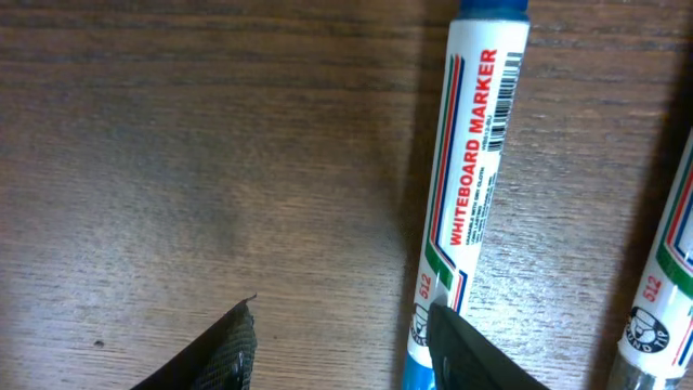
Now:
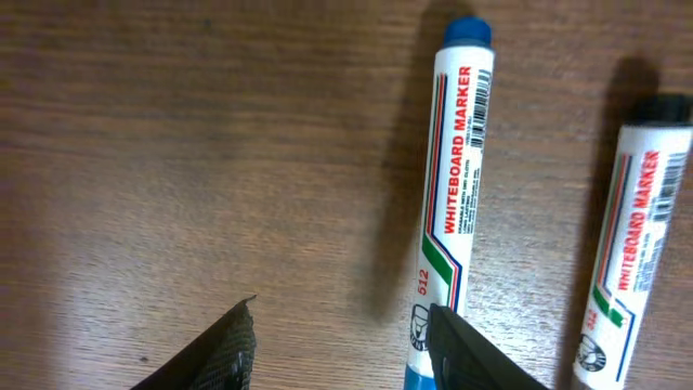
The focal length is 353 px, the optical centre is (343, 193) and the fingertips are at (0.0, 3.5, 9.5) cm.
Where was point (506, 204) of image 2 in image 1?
[548, 141]
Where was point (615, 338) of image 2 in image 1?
[685, 312]
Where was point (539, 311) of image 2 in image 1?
[580, 279]
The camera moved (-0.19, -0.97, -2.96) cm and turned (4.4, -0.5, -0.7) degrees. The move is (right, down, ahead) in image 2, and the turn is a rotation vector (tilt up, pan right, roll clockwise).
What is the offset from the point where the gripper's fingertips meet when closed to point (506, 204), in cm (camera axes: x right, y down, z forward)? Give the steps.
Same point in image 1: (548, 141)
Lens distortion: small
Without the rotation = (548, 141) rotated by (-4.4, 0.5, 0.7) degrees = (551, 171)
Shift in x = 551 − 506 = 45 px
Pixels from centre = 551 − 343 = 208 px
Depth = (focal length × move right − pixels from centre × move ahead) / shift = (353 × (-0.19) − 208 × (-2.96)) / 45 = (-67.07 − (-615.68)) / 45 = 548.61 / 45 = 12.2 cm
Right of the camera = (x − centre x) × depth / focal length = (506 − 343) × 12.2 / 353 = 5.6 cm
Down from the camera = (y − centre y) × depth / focal length = (204 − 193) × 12.2 / 353 = 0.4 cm
Offset = (right, down, depth) − fingertips = (5.6, 0.4, 12.2) − (0.0, 3.5, 9.5) = (5.6, -3.1, 2.7) cm
Is that point where the fingertips would close? no
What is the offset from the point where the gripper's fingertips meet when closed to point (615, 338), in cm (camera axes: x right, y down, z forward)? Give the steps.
Same point in image 1: (685, 312)
Lens distortion: small
Without the rotation = (685, 312) rotated by (-4.4, 0.5, 0.7) degrees = (700, 349)
Shift in x = 700 − 615 = 85 px
Pixels from centre = 700 − 343 = 357 px
Depth = (focal length × move right − pixels from centre × move ahead) / shift = (353 × (-0.19) − 357 × (-2.96)) / 85 = (-67.07 − (-1056.72)) / 85 = 989.65 / 85 = 11.6 cm
Right of the camera ≈ 9.1 cm
Down from the camera ≈ 4.9 cm
Offset = (right, down, depth) − fingertips = (9.1, 4.9, 11.6) − (0.0, 3.5, 9.5) = (9.1, 1.4, 2.1) cm
Is that point where the fingertips would close? no
